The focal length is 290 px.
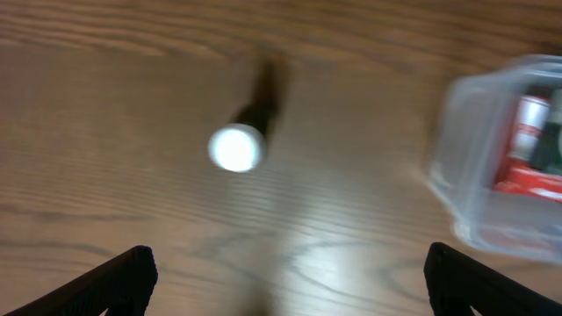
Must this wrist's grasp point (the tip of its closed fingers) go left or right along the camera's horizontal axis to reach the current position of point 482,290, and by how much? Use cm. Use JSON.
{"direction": "right", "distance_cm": 4.9}

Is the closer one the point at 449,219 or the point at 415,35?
the point at 415,35

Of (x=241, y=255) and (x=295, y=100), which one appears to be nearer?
(x=295, y=100)

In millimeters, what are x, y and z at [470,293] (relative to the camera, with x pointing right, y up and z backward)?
(48, -35, -73)

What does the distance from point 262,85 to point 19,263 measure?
0.39 metres

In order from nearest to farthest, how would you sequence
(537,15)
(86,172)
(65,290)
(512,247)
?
(65,290), (537,15), (512,247), (86,172)

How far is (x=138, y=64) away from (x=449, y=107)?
317 millimetres

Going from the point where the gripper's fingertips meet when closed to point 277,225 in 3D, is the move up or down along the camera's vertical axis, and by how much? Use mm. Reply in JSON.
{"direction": "down", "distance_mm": 41}

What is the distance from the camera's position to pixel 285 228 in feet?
1.06

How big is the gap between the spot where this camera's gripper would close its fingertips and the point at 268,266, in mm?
259

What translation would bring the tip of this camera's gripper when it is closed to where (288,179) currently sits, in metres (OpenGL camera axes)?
(0.007, 0.011, -0.213)

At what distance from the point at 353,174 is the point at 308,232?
8.3 cm

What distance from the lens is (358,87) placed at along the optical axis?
0.28m

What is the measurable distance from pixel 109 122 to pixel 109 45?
0.268ft

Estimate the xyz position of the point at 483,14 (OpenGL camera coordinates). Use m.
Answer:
(0.180, 0.130, -0.253)

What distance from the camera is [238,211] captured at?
0.32 meters

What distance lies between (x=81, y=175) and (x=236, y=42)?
23.9cm

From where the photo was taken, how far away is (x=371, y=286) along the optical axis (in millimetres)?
330

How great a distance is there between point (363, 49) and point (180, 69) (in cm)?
18.4

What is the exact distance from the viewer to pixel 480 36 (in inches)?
10.14

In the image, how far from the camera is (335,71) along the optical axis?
279 mm

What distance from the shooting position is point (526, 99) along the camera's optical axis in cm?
23.3

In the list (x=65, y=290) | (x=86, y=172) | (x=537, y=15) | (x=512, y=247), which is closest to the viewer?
(x=65, y=290)

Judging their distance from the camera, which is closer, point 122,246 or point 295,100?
point 295,100

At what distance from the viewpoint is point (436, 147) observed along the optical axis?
0.28 m

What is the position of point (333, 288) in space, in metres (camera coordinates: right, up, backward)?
(0.059, -0.153, -0.335)

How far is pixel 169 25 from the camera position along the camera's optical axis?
0.28 m
